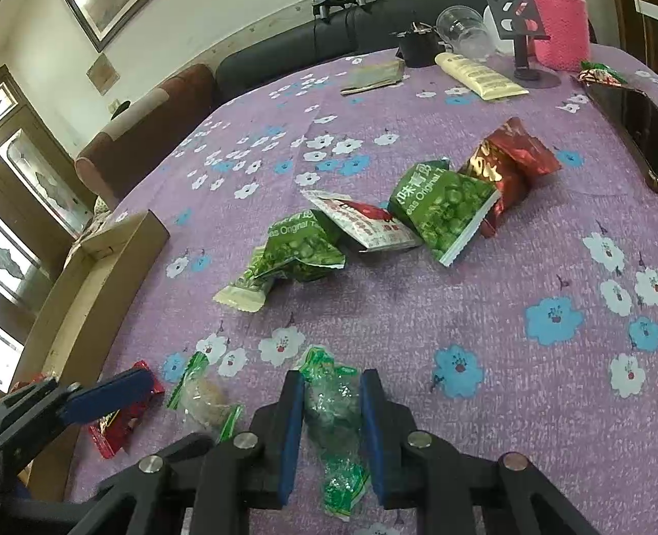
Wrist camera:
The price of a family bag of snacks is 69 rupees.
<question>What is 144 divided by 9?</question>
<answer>144 divided by 9 is 16.</answer>
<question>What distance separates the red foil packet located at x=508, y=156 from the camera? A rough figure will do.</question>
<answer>140 mm.</answer>
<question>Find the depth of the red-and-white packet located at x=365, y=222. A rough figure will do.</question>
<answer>Depth: 155 mm.</answer>
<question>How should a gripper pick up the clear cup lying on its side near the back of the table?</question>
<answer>Grip it gently around its sides so that it doesn't crack or roll away.</answer>
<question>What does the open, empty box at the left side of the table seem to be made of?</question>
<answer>Cardboard</answer>
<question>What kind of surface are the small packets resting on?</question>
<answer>They are on a table covered with a purple cloth patterned with white and blue flowers.</answer>
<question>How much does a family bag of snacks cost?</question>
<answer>It costs 69 rupees.</answer>
